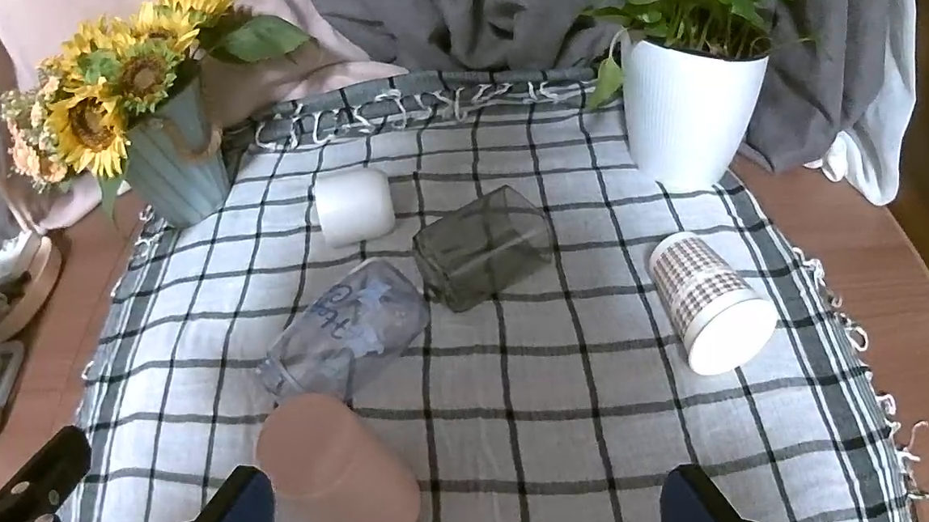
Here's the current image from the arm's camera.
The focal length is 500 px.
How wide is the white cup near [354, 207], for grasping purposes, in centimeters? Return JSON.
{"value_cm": 6.8}
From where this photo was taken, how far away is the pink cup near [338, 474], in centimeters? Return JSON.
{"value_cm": 22.0}
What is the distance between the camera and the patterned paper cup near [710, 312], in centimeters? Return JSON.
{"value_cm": 29.6}
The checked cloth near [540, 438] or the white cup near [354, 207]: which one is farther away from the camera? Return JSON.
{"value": "white cup"}
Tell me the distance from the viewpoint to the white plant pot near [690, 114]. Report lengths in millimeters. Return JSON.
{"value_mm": 376}
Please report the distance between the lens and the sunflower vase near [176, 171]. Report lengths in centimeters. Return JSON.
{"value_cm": 45.7}
